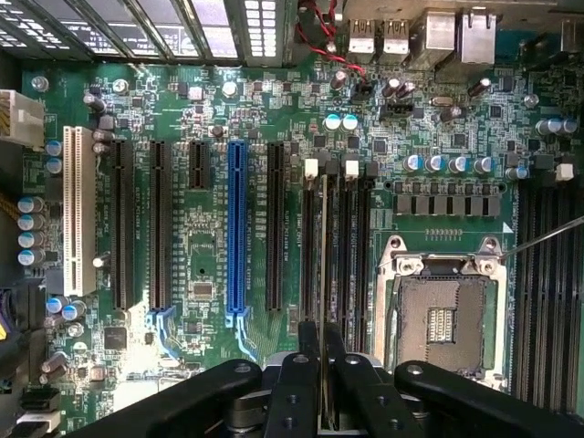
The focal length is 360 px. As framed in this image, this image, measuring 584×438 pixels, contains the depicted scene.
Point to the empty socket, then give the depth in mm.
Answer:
(443, 320), 204 mm

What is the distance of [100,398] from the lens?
19.7 centimetres

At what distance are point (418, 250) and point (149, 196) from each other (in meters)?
0.150

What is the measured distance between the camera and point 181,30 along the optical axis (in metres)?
0.174

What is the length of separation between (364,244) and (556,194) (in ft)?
0.371

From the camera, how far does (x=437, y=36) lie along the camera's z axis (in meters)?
0.171

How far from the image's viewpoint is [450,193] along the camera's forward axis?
0.663ft

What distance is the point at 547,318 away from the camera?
207 millimetres

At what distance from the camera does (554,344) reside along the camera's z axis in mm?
206

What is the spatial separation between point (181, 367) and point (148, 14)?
175 millimetres

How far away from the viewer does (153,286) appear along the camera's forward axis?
187mm

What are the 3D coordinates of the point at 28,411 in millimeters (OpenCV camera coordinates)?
(-141, 101, 191)

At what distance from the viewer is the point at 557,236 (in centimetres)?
20.3

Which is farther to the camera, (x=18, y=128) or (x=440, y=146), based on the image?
(x=440, y=146)

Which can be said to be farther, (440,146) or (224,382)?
(440,146)

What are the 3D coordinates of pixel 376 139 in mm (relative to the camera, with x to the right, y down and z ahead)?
(47, -47, 200)

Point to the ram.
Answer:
(324, 273)

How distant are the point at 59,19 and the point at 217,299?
5.87 inches

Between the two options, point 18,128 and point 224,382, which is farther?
point 18,128
